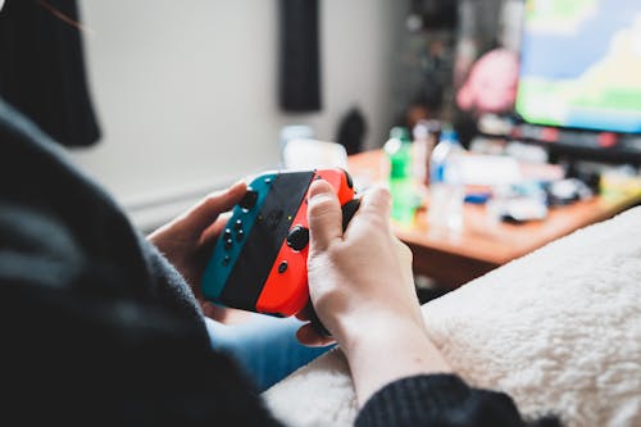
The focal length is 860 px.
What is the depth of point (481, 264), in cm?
83.1
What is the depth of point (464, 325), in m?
0.450
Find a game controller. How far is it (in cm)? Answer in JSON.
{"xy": [271, 244], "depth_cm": 57.9}
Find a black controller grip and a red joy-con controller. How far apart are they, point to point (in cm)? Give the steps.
Black controller grip: pixel (345, 222), depth: about 51.7 cm
Red joy-con controller: pixel (295, 258), depth: about 54.6 cm
Offset in the image plane: about 3.8 cm
Depth offset = 54.6 - 51.7 = 2.9 cm
Distance = sqrt(offset in the image plane^2 + depth offset^2) = sqrt(3.8^2 + 2.9^2) = 4.8 cm
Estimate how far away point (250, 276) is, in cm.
57.8
